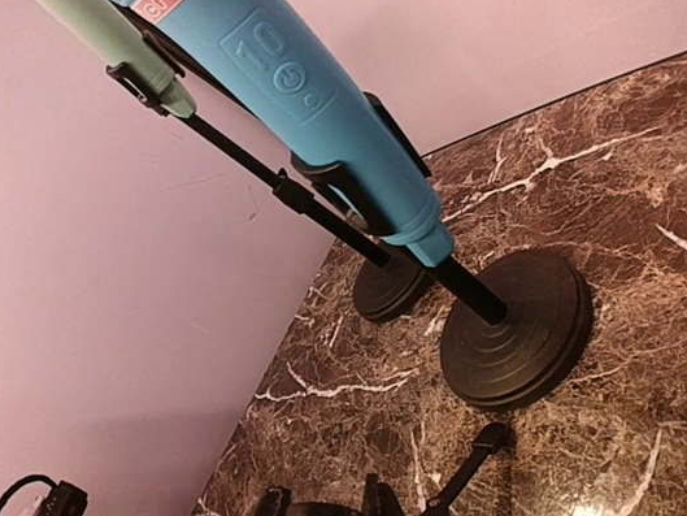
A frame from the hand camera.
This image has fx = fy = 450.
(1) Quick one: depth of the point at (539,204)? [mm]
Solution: 324mm
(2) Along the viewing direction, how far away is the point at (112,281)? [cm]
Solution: 52.8cm
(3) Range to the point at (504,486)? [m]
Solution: 0.210m
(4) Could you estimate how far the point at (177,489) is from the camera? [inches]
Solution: 20.9in
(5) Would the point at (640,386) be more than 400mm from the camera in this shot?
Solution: No
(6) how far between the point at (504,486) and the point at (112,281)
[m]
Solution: 0.513m
